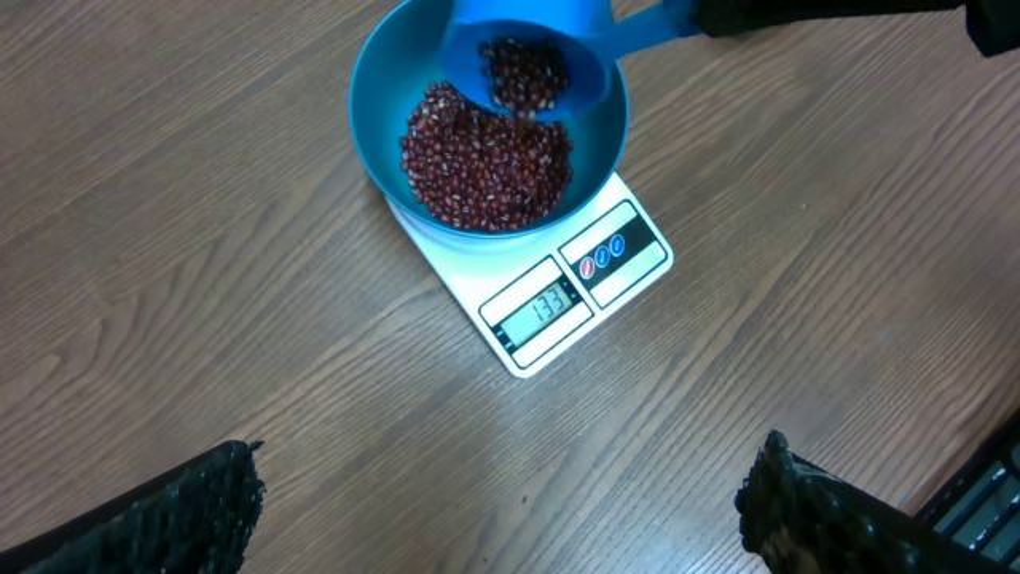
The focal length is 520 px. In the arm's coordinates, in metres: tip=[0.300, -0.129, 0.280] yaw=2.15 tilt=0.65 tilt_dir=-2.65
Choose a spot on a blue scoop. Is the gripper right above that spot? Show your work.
Blue scoop: at (571, 23)
Where the gripper would land: (484, 408)
Error right in the image ≈ 0.033 m
Error up in the image ≈ 0.173 m
Image right, in the arm's axes = (cos(yaw), sin(yaw)) = (cos(2.15), sin(2.15)) = (-0.547, 0.837)
Image up, in the arm's axes = (-sin(yaw), cos(yaw)) = (-0.837, -0.547)
Move = error right · image right + error up · image up = 0.033 · (-0.547, 0.837) + 0.173 · (-0.837, -0.547) = (-0.163, -0.067) m
Goal = tip + move = (0.300, -0.129) + (-0.163, -0.067) = (0.137, -0.196) m
Length of the move = √((-0.163)² + (-0.067)²) = 0.176 m
Lined up (within 0.02 m)? 0.176 ≥ 0.02, so no
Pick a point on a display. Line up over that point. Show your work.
Display: at (550, 302)
Where the gripper would land: (484, 408)
Error right in the image ≈ 0.047 m
Error up in the image ≈ 0.077 m
Image right, in the arm's axes = (cos(yaw), sin(yaw)) = (cos(2.15), sin(2.15)) = (-0.547, 0.837)
Image up, in the arm's axes = (-sin(yaw), cos(yaw)) = (-0.837, -0.547)
Move = error right · image right + error up · image up = 0.047 · (-0.547, 0.837) + 0.077 · (-0.837, -0.547) = (-0.090, -0.003) m
Goal = tip + move = (0.300, -0.129) + (-0.090, -0.003) = (0.210, -0.132) m
Length of the move = √((-0.090)² + (-0.003)²) = 0.090 m
Lined up before moving (within 0.02 m)? 0.090 ≥ 0.02, so no
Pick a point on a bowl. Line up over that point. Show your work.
Bowl: at (399, 66)
Where the gripper would land: (484, 408)
Error right in the image ≈ -0.060 m
Error up in the image ≈ 0.222 m
Image right, in the arm's axes = (cos(yaw), sin(yaw)) = (cos(2.15), sin(2.15)) = (-0.547, 0.837)
Image up, in the arm's axes = (-sin(yaw), cos(yaw)) = (-0.837, -0.547)
Move = error right · image right + error up · image up = -0.060 · (-0.547, 0.837) + 0.222 · (-0.837, -0.547) = (-0.153, -0.172) m
Goal = tip + move = (0.300, -0.129) + (-0.153, -0.172) = (0.147, -0.301) m
Length of the move = √((-0.153)² + (-0.172)²) = 0.230 m
Lined up before moving (within 0.02 m)? 0.230 ≥ 0.02, so no
